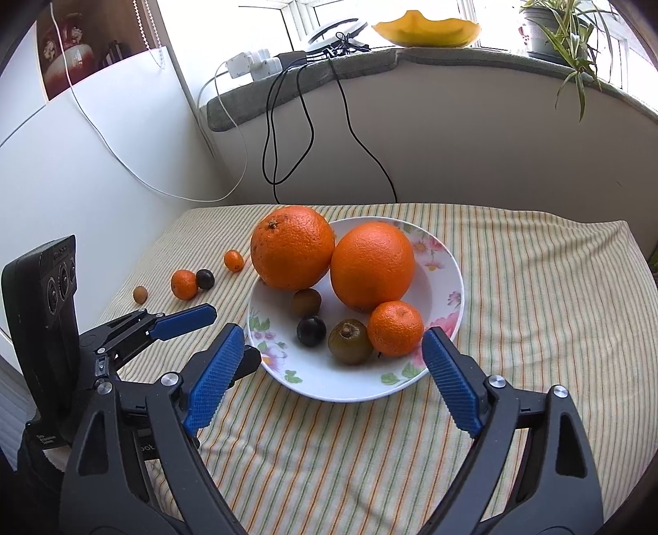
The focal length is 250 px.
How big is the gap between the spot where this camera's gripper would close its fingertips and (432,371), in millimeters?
55

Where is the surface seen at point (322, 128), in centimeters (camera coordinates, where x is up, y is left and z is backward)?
(23.3, 1.6, -40.6)

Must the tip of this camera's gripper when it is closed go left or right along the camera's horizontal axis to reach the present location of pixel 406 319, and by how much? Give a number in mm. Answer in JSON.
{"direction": "right", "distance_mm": 47}

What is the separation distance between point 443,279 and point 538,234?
0.498 ft

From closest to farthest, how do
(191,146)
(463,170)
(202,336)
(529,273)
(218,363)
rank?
(218,363)
(529,273)
(202,336)
(463,170)
(191,146)

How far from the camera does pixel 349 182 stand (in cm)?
47.8

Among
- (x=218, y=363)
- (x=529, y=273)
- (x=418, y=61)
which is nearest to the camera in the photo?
(x=218, y=363)

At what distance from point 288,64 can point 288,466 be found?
1.973ft

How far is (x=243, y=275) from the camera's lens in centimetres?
29.3

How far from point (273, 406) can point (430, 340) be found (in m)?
0.138

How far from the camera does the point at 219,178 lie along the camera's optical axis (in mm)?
585

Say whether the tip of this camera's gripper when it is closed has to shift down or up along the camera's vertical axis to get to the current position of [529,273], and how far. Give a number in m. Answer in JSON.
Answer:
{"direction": "up", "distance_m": 0.024}

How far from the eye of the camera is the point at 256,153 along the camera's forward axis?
493mm

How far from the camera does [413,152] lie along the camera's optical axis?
38.8cm

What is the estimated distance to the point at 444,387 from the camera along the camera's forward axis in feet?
0.273

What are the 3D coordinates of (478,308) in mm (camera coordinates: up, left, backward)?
(-41, -126, -188)

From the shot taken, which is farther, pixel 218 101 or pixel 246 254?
pixel 218 101

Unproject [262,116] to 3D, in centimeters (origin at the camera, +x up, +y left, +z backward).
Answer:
(28.1, 13.3, -42.7)

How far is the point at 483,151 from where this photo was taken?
0.336 meters

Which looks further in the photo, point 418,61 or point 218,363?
point 418,61

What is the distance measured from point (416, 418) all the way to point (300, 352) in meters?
0.102

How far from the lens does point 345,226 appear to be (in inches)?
10.20

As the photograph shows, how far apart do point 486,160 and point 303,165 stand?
34.5 centimetres

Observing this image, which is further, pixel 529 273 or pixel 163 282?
pixel 163 282

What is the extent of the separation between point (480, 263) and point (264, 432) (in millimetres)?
244

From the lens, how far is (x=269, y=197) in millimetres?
577

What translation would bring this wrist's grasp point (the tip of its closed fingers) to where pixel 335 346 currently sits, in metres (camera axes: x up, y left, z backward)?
(-0.024, -0.002, -0.041)
